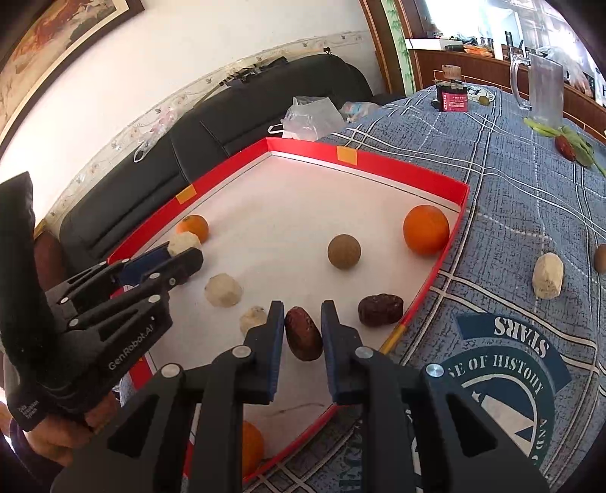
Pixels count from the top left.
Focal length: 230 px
### Find a dark date. Give the pixel, then the depth in m.
(303, 338), 0.11 m

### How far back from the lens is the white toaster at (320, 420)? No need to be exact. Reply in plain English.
There isn't a white toaster in this view.

### How long would a straight line from the brown ball at (344, 251) to the point at (153, 371) be? No need to be exact. Reply in plain English.
The vector from the brown ball at (344, 251) to the point at (153, 371) has a length of 0.16 m.

### Give a pixel on a loose date, and its distance along the optical axis in m.
(380, 310), 0.11 m

### How far is the point at (367, 270) from where the picture was taken? No need to be exact. Reply in plain English.
The point at (367, 270) lies at roughly 0.15 m from the camera.

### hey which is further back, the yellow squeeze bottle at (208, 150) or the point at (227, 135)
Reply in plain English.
I can't see the yellow squeeze bottle here.

### Please tell me the depth of the point at (374, 415) as seen from the camera. No need to be exact. Reply in plain English.
The point at (374, 415) is at a depth of 0.05 m.

